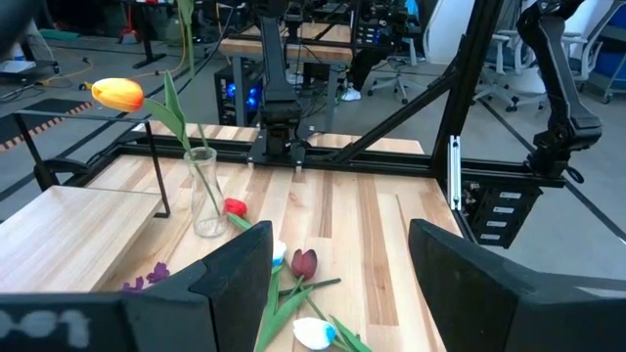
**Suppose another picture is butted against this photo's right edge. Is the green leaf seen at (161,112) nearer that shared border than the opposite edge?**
No

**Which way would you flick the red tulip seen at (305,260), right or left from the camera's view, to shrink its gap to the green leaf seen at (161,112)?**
Left

